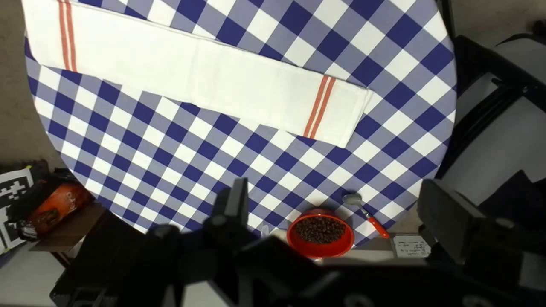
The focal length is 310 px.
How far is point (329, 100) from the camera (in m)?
0.617
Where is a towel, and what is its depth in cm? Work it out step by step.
Location: (90, 41)
Opposite edges: (26, 24), (361, 116)
Size in the image = √((361 − 26)² + (116 − 24)²) = 347 px
Physical size ≈ 67.9 cm
Distance from the camera = focal length × physical size / size in the image = 310 × 67.9 / 347 = 60.7 cm
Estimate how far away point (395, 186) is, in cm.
72.1
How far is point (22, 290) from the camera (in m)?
1.869
